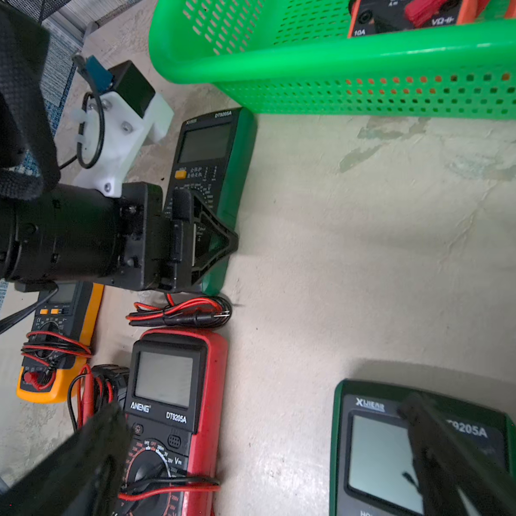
If the gripper visits the green multimeter at <216, 148> and then comes home, is the outward part of the trip rightward as seen from the wrist camera?
No

If arms enter from the left and right edges of the photo and the nearer arm always does the grasp, should the left arm take the red multimeter at <179, 401>?
Yes

Sweeping your gaze up the frame from its lower edge, which would you notice first, the red multimeter at <179, 401> or the green multimeter at <216, 148>?
The red multimeter

